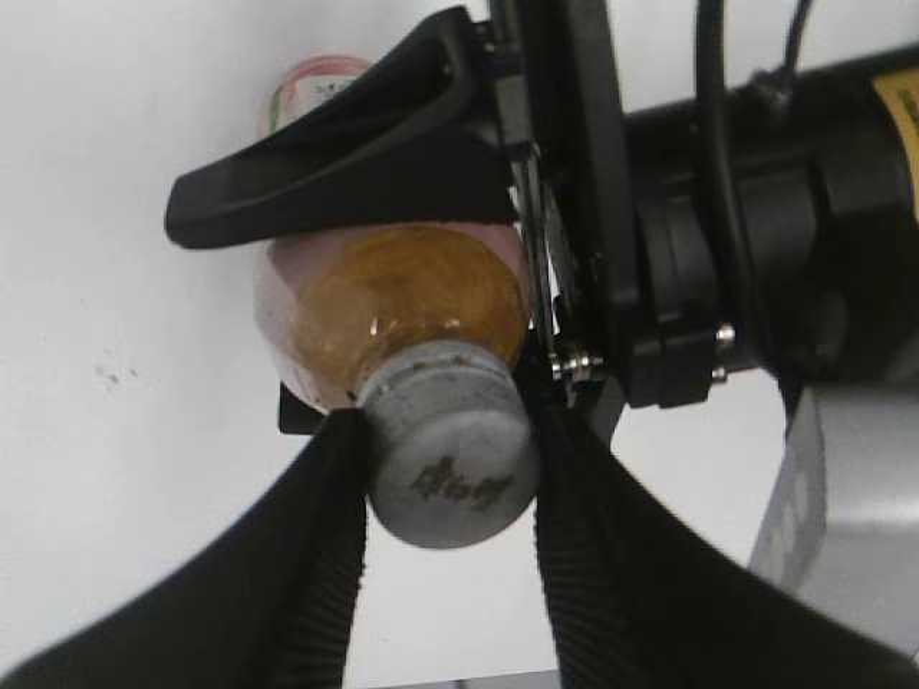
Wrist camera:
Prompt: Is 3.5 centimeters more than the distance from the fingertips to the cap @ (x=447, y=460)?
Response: yes

